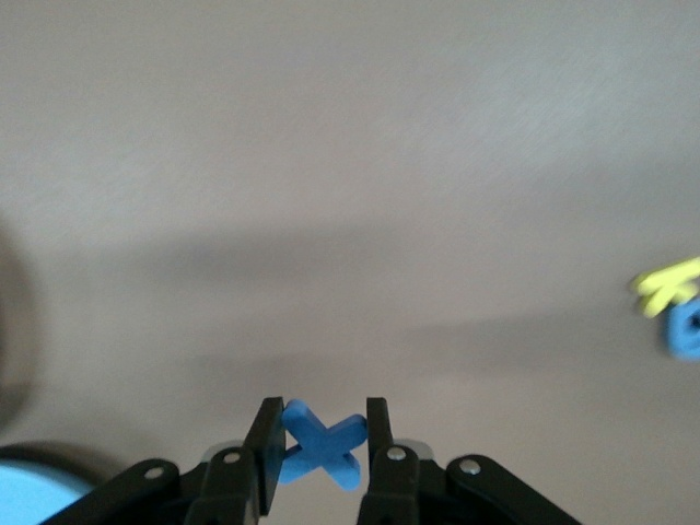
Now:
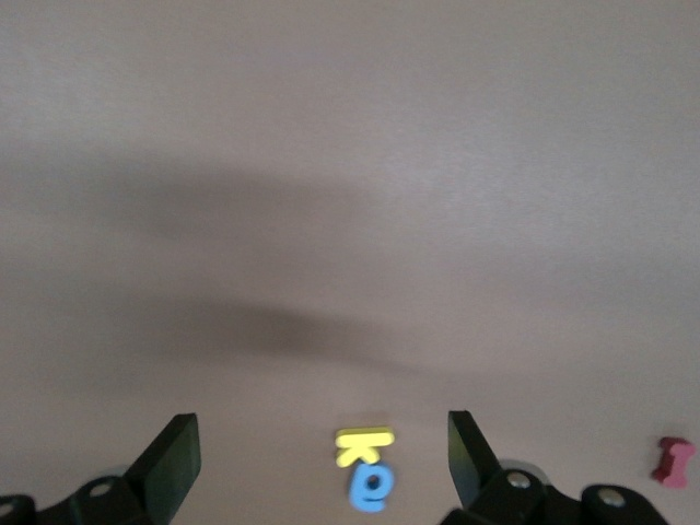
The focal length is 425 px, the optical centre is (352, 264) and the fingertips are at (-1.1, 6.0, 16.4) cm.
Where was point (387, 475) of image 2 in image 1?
out of view
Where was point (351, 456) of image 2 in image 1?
[664, 298]
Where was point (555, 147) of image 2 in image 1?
out of view
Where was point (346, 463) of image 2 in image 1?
[658, 309]
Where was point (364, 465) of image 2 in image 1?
[678, 307]
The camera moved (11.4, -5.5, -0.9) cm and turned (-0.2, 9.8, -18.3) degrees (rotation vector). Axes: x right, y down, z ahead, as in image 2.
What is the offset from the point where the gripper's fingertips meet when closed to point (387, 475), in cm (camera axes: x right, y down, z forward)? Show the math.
Same point in image 1: out of view, so can't triangulate
Depth ≈ 26.3 cm
Right of the camera = (x - centre x) · depth / focal length = (387 - 352) · 26.3 / 425 = 2.2 cm
Down from the camera = (y - centre y) · depth / focal length = (475 - 264) · 26.3 / 425 = 13.1 cm
From the fingertips = (right, down, depth) - fingertips = (2.2, 13.1, 26.3) - (-1.1, 6.0, 16.4) = (3.3, 7.1, 9.9) cm
Would closing now pinch that exact spot? no
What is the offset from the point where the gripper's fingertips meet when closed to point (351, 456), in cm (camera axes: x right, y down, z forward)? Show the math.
Same point in image 1: (664, 298)
Lens distortion: small
Without the rotation = (664, 298) rotated by (0.2, -9.8, 18.3) degrees = (542, 369)
Disparity in x = 542 - 351 = 191 px
Pixels from centre = 542 - 352 = 190 px
Depth = (focal length · move right - pixels from centre · move ahead) / disparity = (425 · 11.4 - 190 · (-0.9)) / 191 = (4845 - (-171)) / 191 = 5016 / 191 = 26.3 cm
Right of the camera ≈ 0.0 cm
Down from the camera ≈ 12.0 cm
From the fingertips = (right, down, depth) - fingertips = (0.0, 12.0, 26.3) - (-1.1, 6.0, 16.4) = (1.1, 6.0, 9.9) cm
Would closing now pinch that exact spot? no
